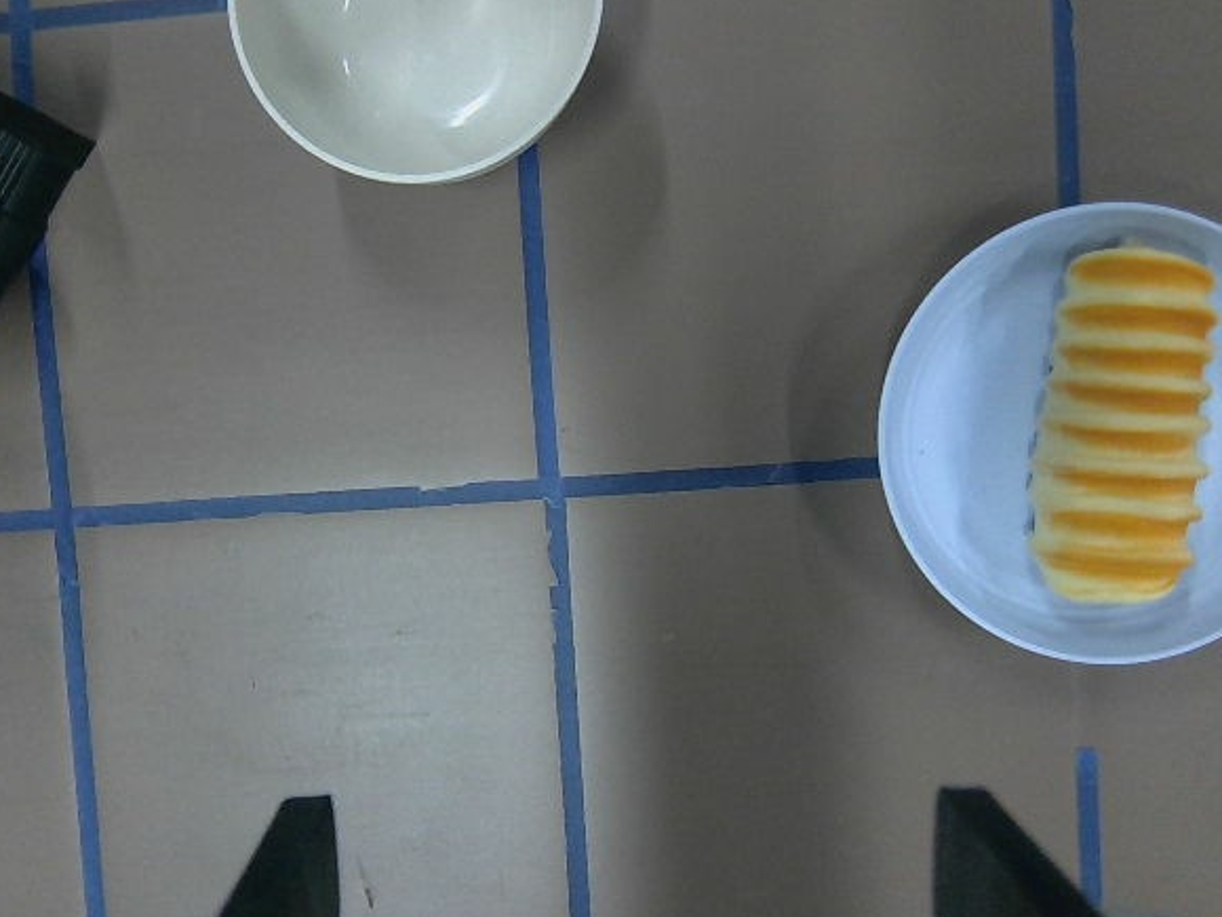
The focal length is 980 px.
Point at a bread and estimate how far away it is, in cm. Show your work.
Pixel: (1117, 469)
Edges: (1110, 601), (1134, 248)
Apparent size = sqrt((1134 - 1110)^2 + (601 - 248)^2) = 354 px
Physical size ≈ 14.8 cm
Distance = focal length * physical size / apparent size = 980 * 14.8 / 354 = 41.0 cm
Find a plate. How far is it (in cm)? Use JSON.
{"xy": [972, 353], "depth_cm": 44.6}
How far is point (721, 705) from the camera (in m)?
0.463
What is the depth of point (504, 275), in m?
0.459
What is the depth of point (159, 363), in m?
0.470
